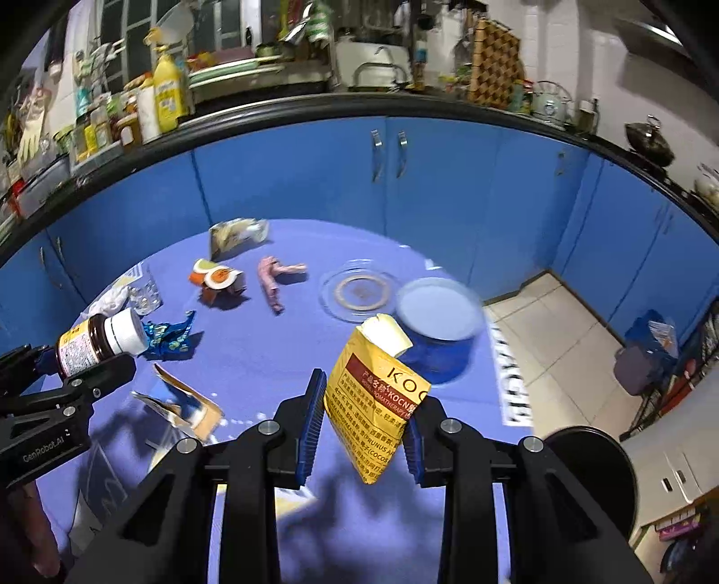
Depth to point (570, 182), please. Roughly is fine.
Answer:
84 cm.
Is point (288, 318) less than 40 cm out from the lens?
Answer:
Yes.
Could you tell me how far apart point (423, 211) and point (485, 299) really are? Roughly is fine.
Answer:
61 cm.
